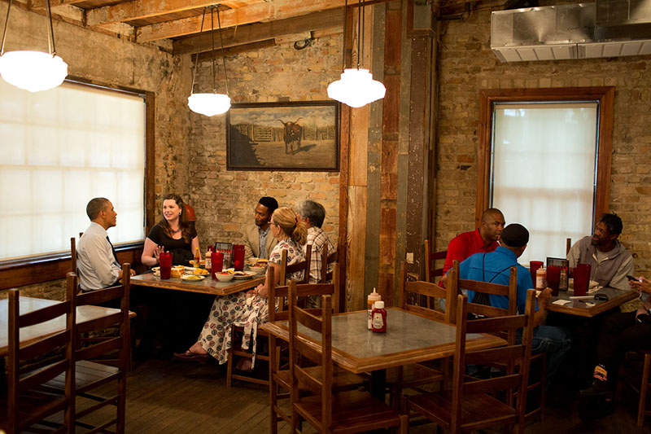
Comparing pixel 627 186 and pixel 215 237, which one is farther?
pixel 215 237

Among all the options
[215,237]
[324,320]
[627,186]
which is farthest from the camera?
[215,237]

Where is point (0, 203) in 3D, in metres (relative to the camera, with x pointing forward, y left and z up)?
(4.51, 2.59, 0.10)

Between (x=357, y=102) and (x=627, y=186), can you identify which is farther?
(x=627, y=186)

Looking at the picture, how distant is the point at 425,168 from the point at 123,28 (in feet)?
10.7

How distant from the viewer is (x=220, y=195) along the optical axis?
6633 millimetres

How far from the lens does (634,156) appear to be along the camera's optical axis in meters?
5.21

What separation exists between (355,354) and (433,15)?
12.8ft

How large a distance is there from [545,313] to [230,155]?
161 inches

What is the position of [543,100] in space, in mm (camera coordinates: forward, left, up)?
(5445, -2101, 1119)

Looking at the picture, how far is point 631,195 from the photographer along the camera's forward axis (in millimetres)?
5227

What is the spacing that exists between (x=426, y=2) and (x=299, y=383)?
3.67m

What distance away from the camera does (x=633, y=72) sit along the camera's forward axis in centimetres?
517

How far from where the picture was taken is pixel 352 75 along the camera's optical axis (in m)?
3.85

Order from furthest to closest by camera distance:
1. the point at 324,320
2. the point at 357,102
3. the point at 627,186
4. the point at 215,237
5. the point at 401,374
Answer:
1. the point at 215,237
2. the point at 627,186
3. the point at 357,102
4. the point at 401,374
5. the point at 324,320

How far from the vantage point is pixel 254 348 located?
4.23 metres

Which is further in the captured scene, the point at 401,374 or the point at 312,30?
the point at 312,30

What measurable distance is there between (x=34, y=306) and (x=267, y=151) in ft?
11.2

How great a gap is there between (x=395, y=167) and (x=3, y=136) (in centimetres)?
330

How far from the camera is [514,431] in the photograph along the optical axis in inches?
108

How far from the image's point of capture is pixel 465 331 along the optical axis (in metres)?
2.50

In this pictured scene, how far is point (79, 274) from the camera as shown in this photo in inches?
181

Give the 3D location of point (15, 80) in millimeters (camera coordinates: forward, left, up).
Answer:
(3285, 1796, 793)
